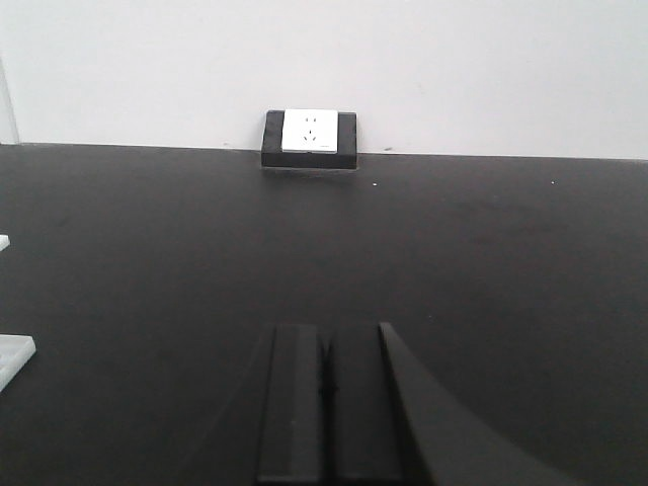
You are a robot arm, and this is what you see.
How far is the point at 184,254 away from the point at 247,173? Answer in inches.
10.0 inches
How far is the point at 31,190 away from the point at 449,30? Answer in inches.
25.0 inches
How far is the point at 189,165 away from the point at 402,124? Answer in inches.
13.9 inches
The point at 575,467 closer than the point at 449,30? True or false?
true
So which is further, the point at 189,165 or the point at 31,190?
the point at 189,165
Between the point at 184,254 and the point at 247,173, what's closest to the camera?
the point at 184,254
